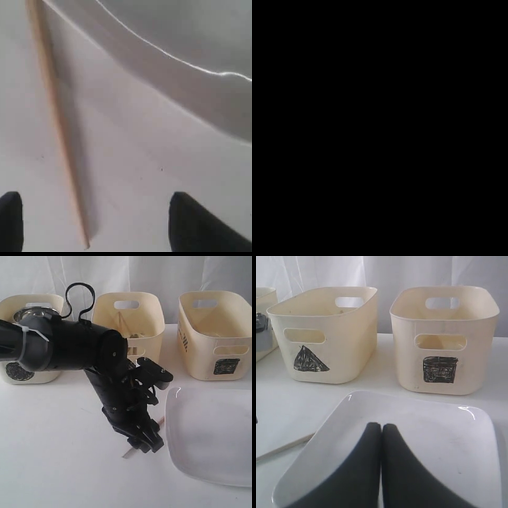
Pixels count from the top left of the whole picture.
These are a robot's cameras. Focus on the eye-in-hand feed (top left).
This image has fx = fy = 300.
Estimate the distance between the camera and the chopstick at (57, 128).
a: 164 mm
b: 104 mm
a

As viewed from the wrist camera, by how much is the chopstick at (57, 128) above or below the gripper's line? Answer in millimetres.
Up 17 mm

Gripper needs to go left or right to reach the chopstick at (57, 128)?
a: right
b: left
b

